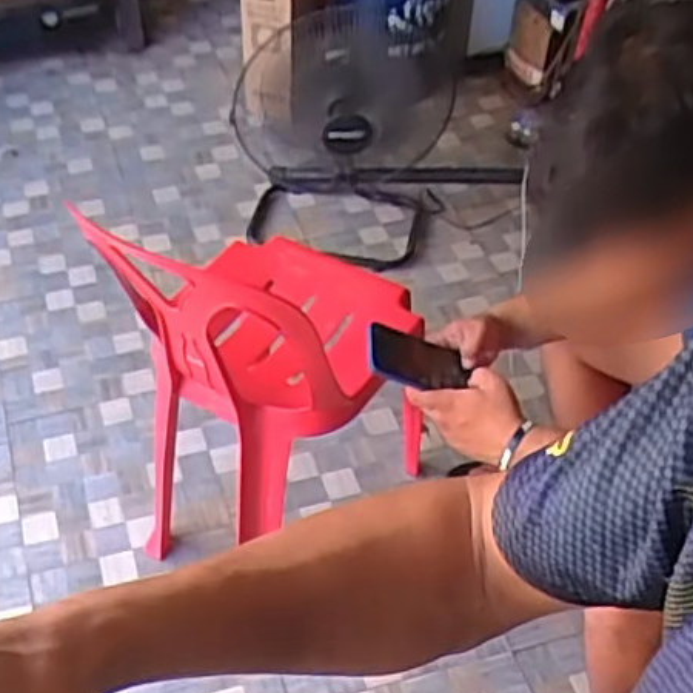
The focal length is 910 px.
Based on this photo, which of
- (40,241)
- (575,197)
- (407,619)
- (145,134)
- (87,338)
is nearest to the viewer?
(407,619)

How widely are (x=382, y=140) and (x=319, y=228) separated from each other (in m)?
0.26

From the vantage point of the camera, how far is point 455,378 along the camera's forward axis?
123.6cm

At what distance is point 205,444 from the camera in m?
1.84

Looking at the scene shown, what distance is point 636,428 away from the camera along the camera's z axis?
1.180 ft

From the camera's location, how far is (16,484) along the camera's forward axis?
5.824 feet

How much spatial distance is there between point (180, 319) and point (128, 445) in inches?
28.50

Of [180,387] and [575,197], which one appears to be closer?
[575,197]

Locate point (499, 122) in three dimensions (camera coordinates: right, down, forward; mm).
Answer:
(427, -626, 2807)

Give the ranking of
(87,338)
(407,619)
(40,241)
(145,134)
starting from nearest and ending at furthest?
(407,619) < (87,338) < (40,241) < (145,134)

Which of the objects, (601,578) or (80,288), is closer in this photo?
(601,578)

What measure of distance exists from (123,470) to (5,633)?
154.8 centimetres

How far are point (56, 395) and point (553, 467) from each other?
172.0 centimetres

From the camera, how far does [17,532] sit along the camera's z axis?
1695 mm

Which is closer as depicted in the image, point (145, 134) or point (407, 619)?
point (407, 619)

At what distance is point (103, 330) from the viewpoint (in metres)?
2.11

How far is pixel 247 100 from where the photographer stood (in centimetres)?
256.8

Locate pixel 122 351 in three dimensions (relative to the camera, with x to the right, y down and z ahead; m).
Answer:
(-0.512, 0.013, 2.054)

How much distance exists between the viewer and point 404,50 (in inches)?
103.81

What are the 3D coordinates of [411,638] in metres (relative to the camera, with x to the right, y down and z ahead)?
(0.032, 0.141, 0.430)

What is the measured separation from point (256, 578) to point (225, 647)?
3.3 cm

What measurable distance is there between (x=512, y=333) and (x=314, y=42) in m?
1.09

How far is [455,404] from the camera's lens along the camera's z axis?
3.835 feet
